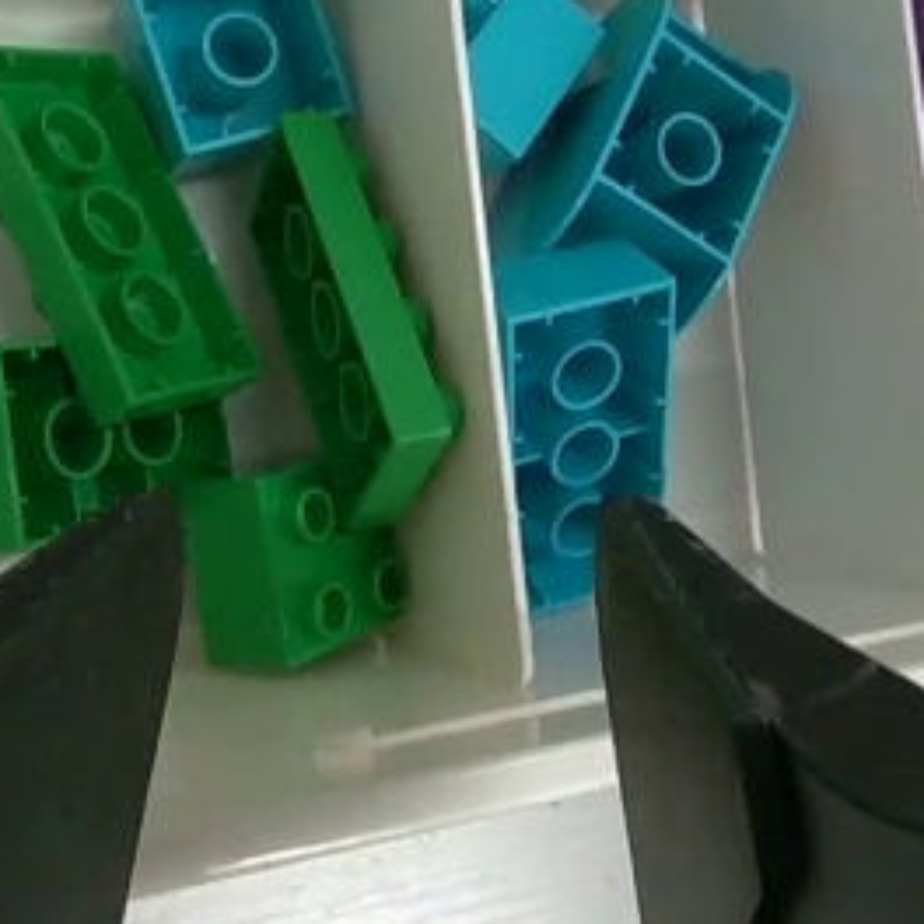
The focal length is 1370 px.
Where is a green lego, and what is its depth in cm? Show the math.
Pixel: (127, 285)
Endpoints: (20, 51), (183, 403)
Size in pixels = √((183 − 20)² + (403 − 51)²) = 388 px
Actual size ≈ 6.4 cm
Depth = focal length × actual size ÷ size in pixels = 1370 × 6.4 ÷ 388 = 22.6 cm
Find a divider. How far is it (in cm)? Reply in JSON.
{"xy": [845, 327], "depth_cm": 25.7}
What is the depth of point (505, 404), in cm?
21.9
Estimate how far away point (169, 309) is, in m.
0.221
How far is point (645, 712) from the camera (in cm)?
12.2
